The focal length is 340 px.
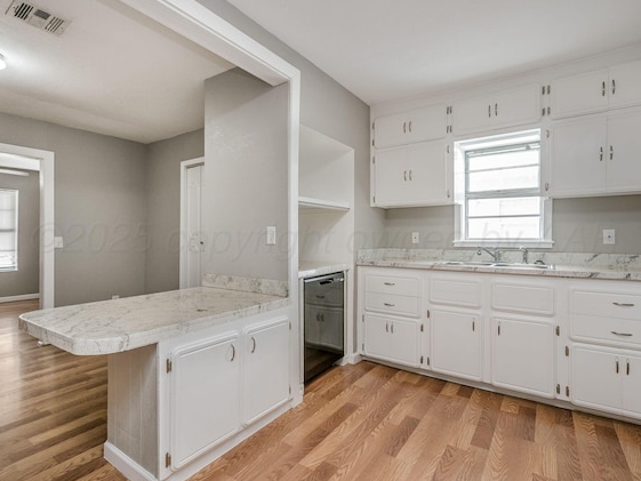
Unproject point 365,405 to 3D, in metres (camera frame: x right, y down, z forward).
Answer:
(0.33, 1.20, 2.44)

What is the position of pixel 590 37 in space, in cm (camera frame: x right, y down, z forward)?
(187, -141, 231)

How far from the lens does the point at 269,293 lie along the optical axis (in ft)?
8.01

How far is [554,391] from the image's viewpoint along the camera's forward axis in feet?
7.75

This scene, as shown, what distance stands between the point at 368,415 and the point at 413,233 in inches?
76.3

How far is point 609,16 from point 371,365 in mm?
3142

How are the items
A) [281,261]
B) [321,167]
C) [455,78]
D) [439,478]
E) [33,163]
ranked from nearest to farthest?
[439,478] < [281,261] < [455,78] < [321,167] < [33,163]

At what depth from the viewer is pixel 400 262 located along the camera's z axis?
3.03 metres

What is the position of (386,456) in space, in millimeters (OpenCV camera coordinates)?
(371, 1205, 1864)

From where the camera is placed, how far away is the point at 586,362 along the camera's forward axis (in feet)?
7.42

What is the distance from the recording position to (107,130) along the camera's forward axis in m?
4.41

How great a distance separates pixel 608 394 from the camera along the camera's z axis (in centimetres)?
219

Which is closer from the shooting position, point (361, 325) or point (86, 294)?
point (361, 325)

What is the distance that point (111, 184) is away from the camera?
184 inches

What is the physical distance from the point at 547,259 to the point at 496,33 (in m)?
1.85

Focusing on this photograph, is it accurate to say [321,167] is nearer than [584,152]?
No

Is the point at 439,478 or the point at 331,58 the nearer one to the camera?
the point at 439,478

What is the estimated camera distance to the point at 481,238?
3258 mm

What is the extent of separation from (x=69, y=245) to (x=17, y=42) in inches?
101

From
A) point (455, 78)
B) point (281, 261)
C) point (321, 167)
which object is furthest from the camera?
point (321, 167)

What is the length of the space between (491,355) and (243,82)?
2.88m

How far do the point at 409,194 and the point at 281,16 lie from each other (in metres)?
1.89

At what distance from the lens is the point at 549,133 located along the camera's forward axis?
270 centimetres
